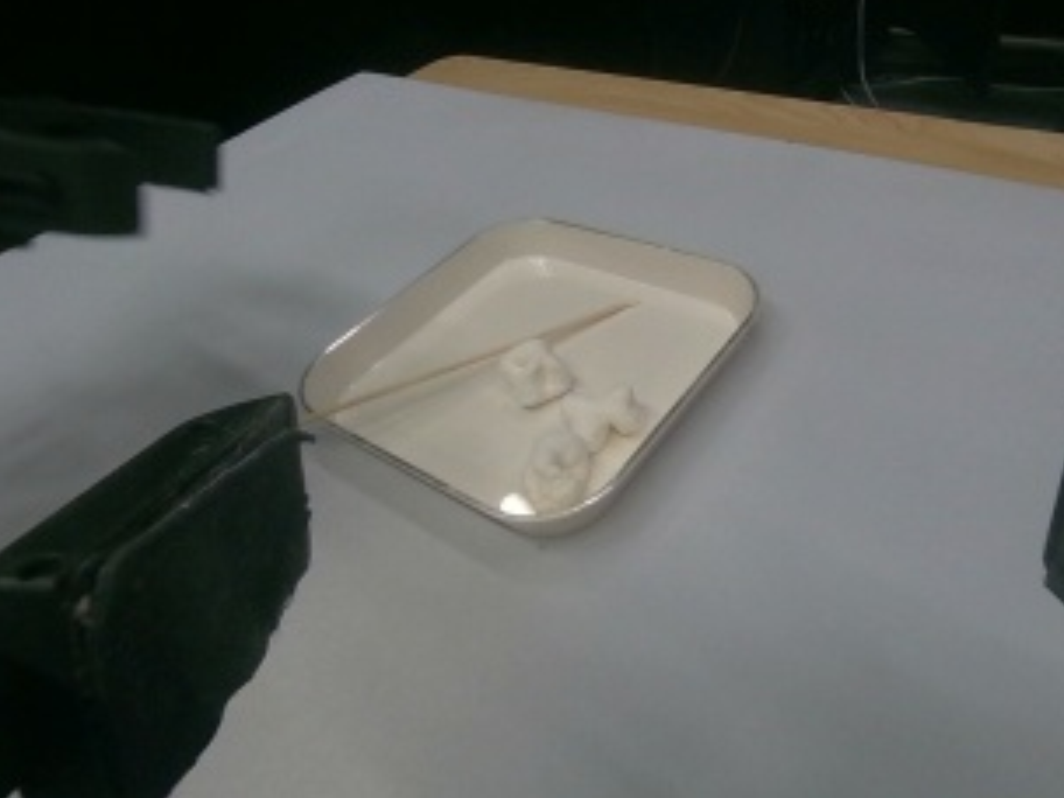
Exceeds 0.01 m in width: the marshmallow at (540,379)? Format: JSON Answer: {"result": true}
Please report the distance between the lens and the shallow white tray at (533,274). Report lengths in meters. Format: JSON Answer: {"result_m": 0.367}
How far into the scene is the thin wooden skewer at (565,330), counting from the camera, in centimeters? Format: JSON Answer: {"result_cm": 33.1}
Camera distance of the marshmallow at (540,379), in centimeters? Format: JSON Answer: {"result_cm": 30.0}
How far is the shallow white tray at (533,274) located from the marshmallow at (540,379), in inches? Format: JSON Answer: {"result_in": 3.3}
